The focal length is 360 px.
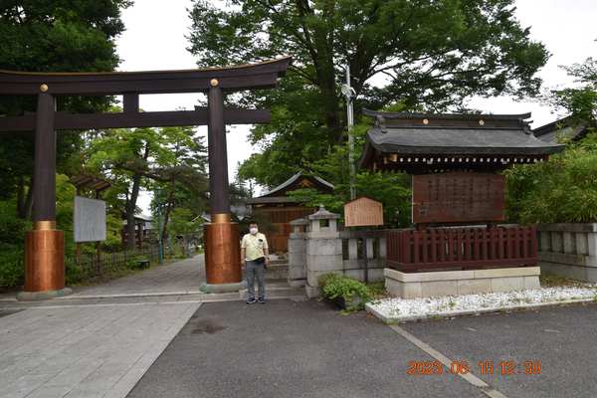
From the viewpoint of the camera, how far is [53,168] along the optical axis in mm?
10711

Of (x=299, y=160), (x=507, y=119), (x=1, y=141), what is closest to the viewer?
(x=507, y=119)

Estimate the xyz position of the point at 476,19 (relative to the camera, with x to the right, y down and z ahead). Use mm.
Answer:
(7614, -7700, 15633)

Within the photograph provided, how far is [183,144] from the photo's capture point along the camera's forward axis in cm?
3450

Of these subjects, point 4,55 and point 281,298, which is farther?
point 4,55

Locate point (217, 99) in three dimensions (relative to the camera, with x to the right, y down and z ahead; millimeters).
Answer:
(-2436, -3004, 10953)

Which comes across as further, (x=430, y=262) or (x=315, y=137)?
(x=315, y=137)

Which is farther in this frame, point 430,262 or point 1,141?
point 1,141

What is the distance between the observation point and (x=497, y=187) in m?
9.02

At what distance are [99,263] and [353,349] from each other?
12566 mm

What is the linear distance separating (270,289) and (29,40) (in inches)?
428

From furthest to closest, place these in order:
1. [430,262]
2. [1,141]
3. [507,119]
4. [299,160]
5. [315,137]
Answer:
[299,160] > [315,137] > [1,141] > [507,119] > [430,262]

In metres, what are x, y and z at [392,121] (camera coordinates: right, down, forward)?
(2.44, -2.00, 9.45)

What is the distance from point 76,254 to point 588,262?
15.9 meters

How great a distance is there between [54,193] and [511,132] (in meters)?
13.0

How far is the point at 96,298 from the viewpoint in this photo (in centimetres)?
1016

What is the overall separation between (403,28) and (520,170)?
690cm

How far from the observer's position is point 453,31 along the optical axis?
13406 mm

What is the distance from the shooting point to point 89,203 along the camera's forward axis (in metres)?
12.7

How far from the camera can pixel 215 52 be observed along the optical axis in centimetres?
1625

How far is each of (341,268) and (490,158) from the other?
4418mm

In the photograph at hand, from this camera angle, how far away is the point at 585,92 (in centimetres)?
1358

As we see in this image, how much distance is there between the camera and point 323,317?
730 cm
